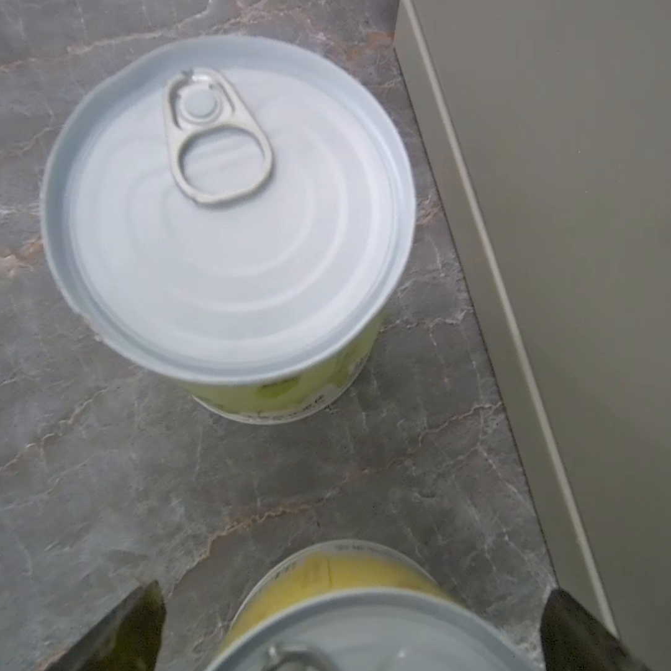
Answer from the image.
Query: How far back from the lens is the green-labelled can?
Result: 8.7 cm
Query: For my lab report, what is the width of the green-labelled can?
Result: 7.5 cm
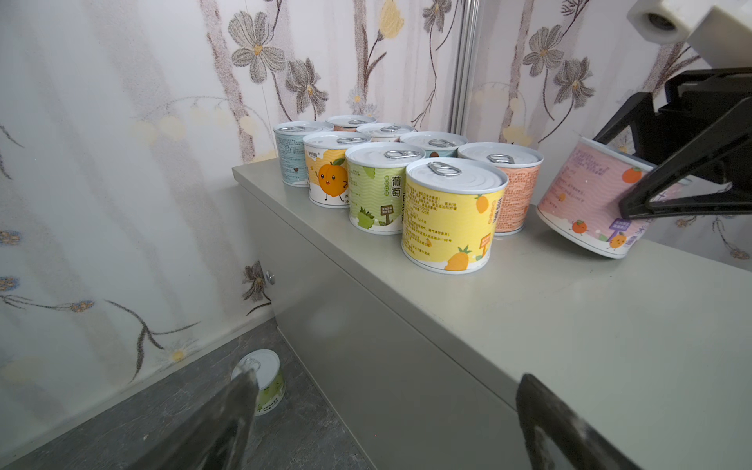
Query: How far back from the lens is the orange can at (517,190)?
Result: 22.2 cm
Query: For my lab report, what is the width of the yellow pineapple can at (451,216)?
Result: 6.7 cm
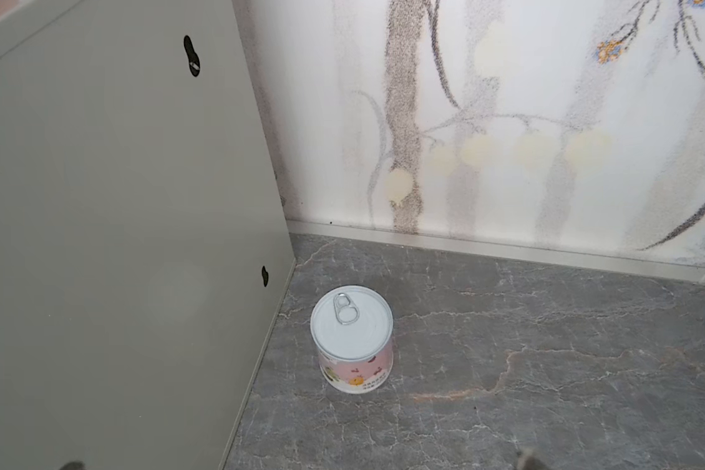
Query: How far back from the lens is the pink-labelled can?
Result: 37.8 cm
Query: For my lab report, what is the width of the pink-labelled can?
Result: 7.0 cm
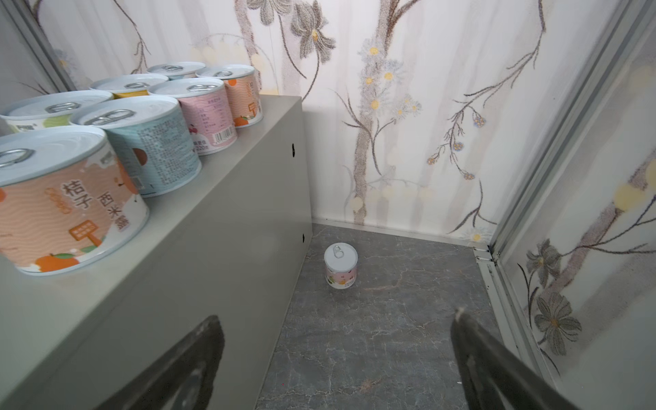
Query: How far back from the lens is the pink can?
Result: 50.3 cm
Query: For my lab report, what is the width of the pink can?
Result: 6.8 cm
